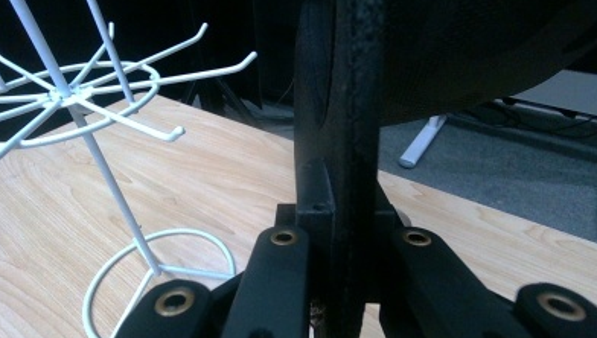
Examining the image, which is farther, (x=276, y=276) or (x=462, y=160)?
(x=462, y=160)

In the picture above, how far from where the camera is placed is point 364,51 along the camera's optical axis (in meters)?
0.052

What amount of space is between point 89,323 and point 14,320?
7.1 cm

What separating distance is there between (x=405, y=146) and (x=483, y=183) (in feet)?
1.210

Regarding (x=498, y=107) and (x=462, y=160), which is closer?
(x=462, y=160)

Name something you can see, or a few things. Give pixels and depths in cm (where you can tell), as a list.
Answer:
- brim (341, 142)
- rack (90, 89): 18.5 cm

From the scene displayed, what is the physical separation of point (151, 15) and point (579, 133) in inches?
79.43

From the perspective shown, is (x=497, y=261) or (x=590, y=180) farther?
(x=590, y=180)

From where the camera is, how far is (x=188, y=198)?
413mm

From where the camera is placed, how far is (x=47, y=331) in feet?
0.924

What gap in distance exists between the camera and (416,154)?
1458mm

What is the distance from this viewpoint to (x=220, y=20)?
4.772 ft

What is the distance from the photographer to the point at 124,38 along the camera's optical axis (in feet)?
3.776

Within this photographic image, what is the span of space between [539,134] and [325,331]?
1968mm

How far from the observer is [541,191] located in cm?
131.0

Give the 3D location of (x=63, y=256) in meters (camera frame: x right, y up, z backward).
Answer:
(-0.248, -0.092, -0.344)

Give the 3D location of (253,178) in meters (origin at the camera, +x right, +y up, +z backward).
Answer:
(-0.060, -0.013, -0.442)

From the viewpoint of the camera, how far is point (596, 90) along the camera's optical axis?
4.185ft
